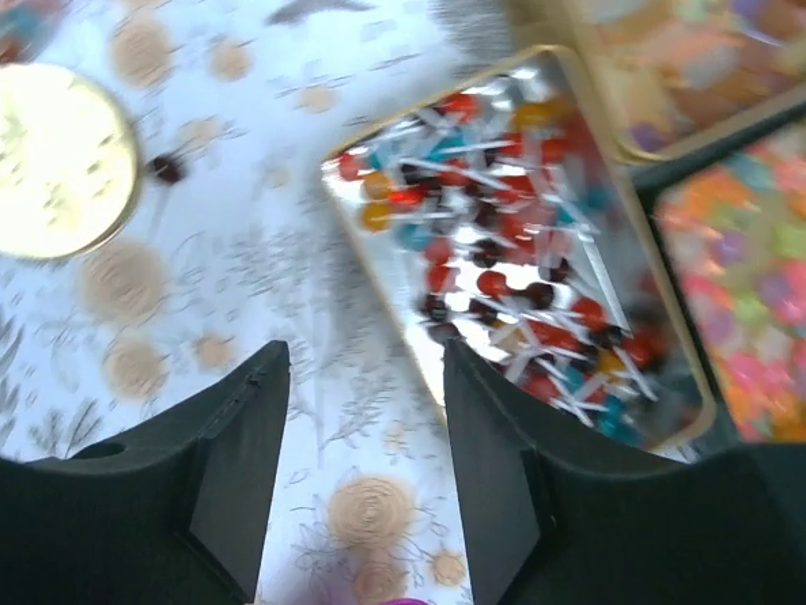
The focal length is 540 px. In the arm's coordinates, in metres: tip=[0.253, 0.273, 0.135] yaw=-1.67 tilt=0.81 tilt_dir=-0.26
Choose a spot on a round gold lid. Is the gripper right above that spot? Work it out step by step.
Round gold lid: at (37, 155)
Going straight down, the gripper lands at: (330, 306)
Error right in the image ~ -0.130 m
Error up in the image ~ 0.070 m
Image right, in the arm's axes = (cos(yaw), sin(yaw)) = (cos(-1.67), sin(-1.67)) = (-0.099, -0.995)
Image up, in the arm's axes = (-sin(yaw), cos(yaw)) = (0.995, -0.099)
Move = error right * image right + error up * image up = -0.130 * (-0.099, -0.995) + 0.070 * (0.995, -0.099) = (0.083, 0.122) m
New position = tip + move = (0.253, 0.273) + (0.083, 0.122) = (0.336, 0.395) m
Length of the move = sqrt(0.083**2 + 0.122**2) = 0.148 m
Lined up (within 0.02 m)? 0.148 >= 0.02, so no
